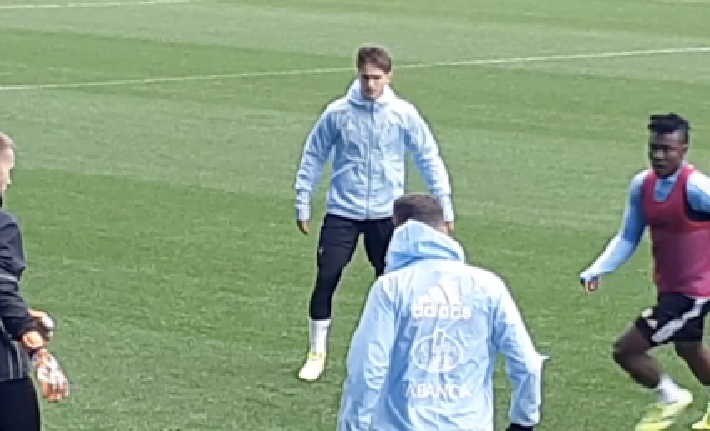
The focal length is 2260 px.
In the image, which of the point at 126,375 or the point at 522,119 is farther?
the point at 522,119

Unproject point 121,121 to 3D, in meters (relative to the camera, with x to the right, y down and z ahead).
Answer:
(-2.43, -0.98, 23.53)

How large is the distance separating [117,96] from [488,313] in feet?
59.7

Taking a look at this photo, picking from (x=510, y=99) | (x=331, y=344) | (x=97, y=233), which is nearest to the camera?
(x=331, y=344)

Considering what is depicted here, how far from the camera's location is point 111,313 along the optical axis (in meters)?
14.6

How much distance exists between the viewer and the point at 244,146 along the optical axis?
21.8 m

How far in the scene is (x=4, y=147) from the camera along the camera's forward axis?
883 centimetres

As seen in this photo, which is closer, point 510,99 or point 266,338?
point 266,338

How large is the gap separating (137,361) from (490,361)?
5684mm

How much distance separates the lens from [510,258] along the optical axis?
16.4 metres

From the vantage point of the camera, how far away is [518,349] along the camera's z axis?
25.6 ft

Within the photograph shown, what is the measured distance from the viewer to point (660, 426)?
11754mm

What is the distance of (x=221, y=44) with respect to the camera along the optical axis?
31.1 meters

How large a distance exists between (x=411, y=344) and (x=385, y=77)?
16.9 feet

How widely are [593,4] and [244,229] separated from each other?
22417mm

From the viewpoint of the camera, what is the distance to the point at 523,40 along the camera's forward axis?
1262 inches

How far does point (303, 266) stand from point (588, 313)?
243 centimetres

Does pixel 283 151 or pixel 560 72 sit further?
pixel 560 72

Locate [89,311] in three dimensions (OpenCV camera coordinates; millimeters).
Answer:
(-1714, 620, 14604)

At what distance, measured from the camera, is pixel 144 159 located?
2091cm

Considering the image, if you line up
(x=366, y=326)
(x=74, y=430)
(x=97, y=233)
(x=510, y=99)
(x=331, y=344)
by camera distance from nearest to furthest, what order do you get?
(x=366, y=326) < (x=74, y=430) < (x=331, y=344) < (x=97, y=233) < (x=510, y=99)

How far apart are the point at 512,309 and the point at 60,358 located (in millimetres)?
5974

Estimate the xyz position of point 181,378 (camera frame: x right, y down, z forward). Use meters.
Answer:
(-0.99, 0.93, 12.92)
